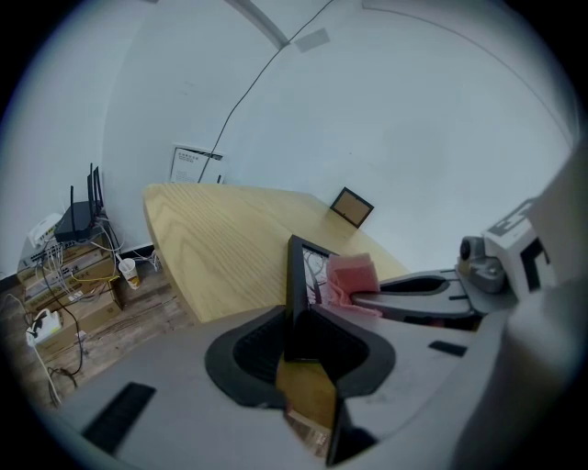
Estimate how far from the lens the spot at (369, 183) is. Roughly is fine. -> About 51 cm.
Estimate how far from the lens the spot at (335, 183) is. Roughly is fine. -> About 57 cm.
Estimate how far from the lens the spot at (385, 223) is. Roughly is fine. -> About 51 cm.
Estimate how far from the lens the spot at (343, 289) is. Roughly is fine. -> About 13 cm.
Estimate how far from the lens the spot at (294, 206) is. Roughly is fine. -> About 36 cm.
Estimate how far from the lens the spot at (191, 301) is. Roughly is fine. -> About 8 cm.
